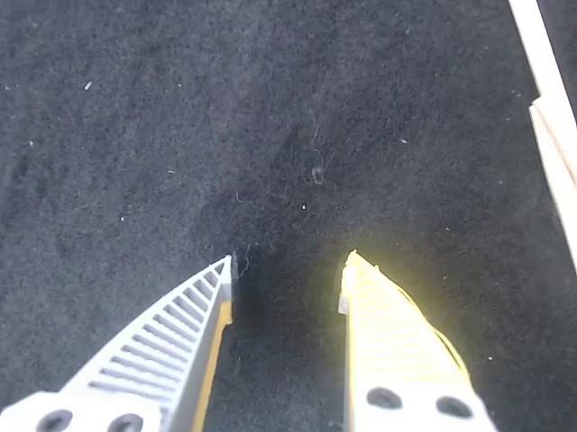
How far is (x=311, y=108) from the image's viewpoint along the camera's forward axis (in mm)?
142

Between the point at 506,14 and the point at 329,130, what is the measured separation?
7.1 centimetres

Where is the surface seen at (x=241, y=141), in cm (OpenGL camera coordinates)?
(-1.7, 2.6, -14.4)

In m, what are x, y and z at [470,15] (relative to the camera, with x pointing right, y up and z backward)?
(0.062, 0.068, -0.140)

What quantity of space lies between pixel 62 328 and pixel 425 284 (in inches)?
4.90

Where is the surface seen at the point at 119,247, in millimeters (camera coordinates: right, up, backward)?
(-60, -11, -145)

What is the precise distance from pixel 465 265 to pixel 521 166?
3.7cm

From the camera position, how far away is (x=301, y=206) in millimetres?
139

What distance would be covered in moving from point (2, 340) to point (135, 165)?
7.8cm

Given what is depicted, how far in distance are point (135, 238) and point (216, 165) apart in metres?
0.039

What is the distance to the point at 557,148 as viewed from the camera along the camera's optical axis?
131 millimetres

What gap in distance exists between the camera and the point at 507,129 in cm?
13.4

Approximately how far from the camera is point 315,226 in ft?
0.454

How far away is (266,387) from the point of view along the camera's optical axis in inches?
5.38

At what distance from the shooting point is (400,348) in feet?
0.285

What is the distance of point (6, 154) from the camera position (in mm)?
154

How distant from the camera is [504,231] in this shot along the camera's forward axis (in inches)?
5.18
